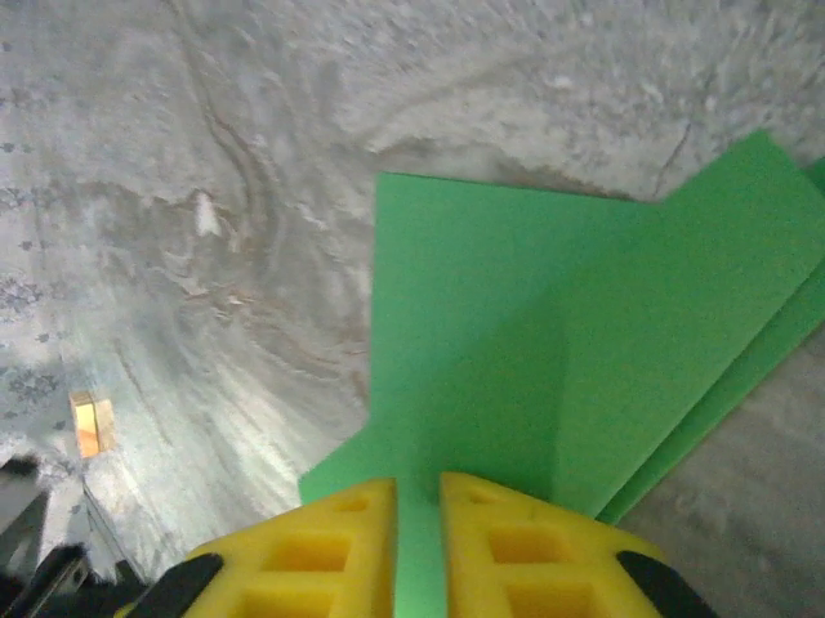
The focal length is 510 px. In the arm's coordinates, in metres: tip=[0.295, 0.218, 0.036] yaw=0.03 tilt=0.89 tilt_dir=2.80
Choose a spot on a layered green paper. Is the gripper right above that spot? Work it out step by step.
Layered green paper: at (516, 335)
Spot straight below the gripper: (478, 471)
Error right in the image ≈ 0.008 m
Error up in the image ≈ 0.030 m
Image right, in the arm's axes = (cos(yaw), sin(yaw)) = (cos(0.03), sin(0.03)) = (1.000, 0.030)
Image up, in the arm's axes = (-sin(yaw), cos(yaw)) = (-0.030, 1.000)
Move = error right × image right + error up × image up = 0.008 × (1.000, 0.030) + 0.030 × (-0.030, 1.000) = (0.007, 0.030) m
Target = tip + move = (0.295, 0.218) + (0.007, 0.030) = (0.302, 0.248) m
Distance to move = √(0.007² + 0.030²) = 0.031 m
Lined up (within 0.02 m)? 0.031 ≥ 0.02, so no
